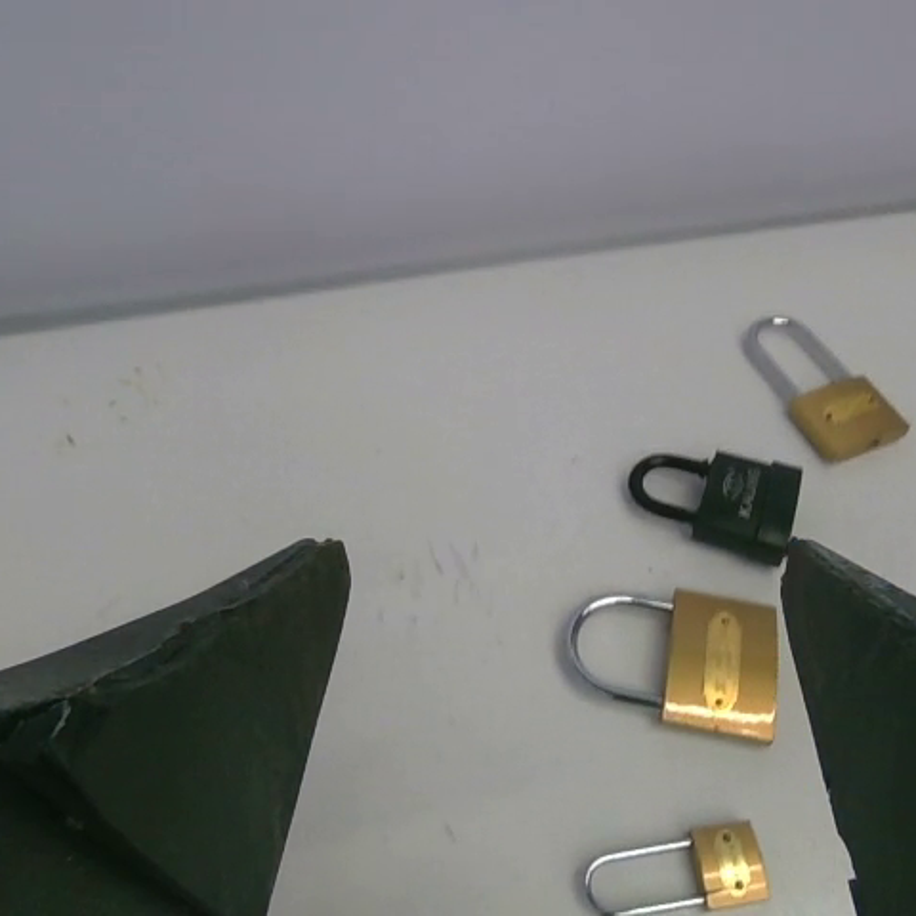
How far does the brass padlock at pixel (731, 873) sit to either side of the jaws?
A: 7 cm left
B: 7 cm right
B
I'd like the distance from the camera to the brass padlock at pixel (731, 873).
A: 12 cm
B: 29 cm
C: 19 cm
B
